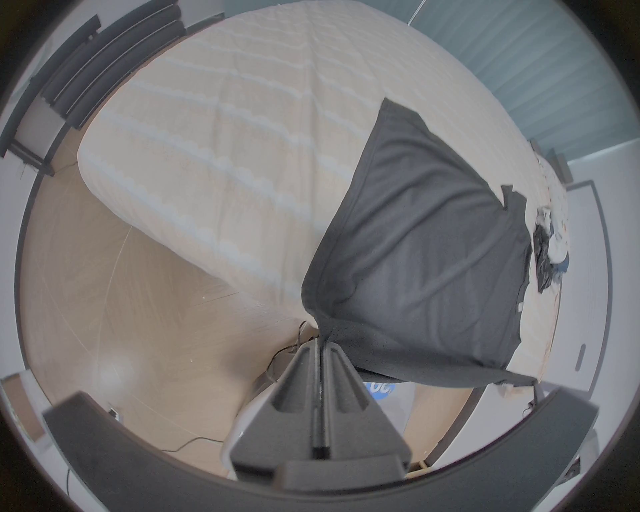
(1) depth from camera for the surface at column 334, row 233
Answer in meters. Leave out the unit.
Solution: 0.188
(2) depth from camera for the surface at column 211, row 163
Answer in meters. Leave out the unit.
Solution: 0.162
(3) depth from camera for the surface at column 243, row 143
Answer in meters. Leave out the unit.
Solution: 0.172
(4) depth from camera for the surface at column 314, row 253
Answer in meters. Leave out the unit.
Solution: 0.182
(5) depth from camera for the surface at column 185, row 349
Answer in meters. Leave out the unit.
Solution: 0.492
